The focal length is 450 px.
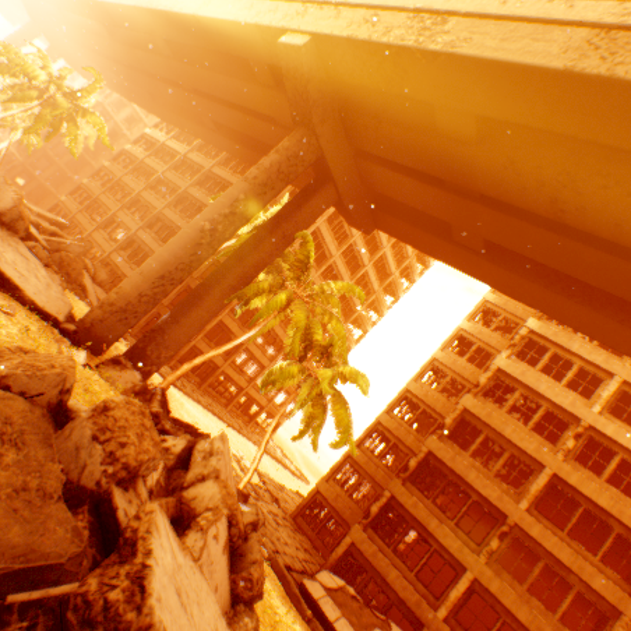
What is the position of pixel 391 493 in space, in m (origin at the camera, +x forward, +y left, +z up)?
(23.81, -3.86, -9.04)

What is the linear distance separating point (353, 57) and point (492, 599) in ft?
76.3

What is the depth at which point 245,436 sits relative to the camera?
40147mm

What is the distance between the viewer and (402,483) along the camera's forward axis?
24.1 meters

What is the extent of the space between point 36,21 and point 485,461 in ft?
198

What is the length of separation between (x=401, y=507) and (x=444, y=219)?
14.5 meters

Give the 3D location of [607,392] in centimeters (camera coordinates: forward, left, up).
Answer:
(2298, -1451, -375)

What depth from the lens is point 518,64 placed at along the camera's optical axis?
11.9 m

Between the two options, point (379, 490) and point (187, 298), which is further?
point (379, 490)

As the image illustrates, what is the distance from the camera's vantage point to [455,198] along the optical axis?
60.6 ft

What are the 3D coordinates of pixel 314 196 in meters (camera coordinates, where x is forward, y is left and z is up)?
(21.92, 0.08, 6.03)

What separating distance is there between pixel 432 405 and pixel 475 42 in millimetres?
22893

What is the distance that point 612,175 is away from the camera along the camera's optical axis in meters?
13.2

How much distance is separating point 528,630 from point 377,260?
128 feet

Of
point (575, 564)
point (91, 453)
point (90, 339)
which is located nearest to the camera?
point (91, 453)

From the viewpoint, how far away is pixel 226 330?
129 ft

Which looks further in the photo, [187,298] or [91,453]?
[187,298]

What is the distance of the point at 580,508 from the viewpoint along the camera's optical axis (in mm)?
21148

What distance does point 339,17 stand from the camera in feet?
54.0

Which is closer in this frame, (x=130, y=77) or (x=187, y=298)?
(x=187, y=298)

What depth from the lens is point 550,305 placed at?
1942cm

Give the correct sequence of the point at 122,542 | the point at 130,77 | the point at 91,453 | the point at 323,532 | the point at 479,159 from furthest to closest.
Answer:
the point at 130,77 > the point at 323,532 > the point at 479,159 > the point at 91,453 > the point at 122,542

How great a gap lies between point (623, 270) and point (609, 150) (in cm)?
399
